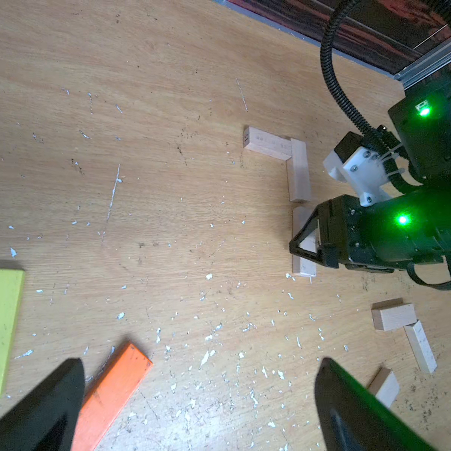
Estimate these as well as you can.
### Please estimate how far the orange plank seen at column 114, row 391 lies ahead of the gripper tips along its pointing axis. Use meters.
0.073

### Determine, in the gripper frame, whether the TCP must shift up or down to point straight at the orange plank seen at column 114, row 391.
down

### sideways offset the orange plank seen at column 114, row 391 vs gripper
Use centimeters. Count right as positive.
-6.9

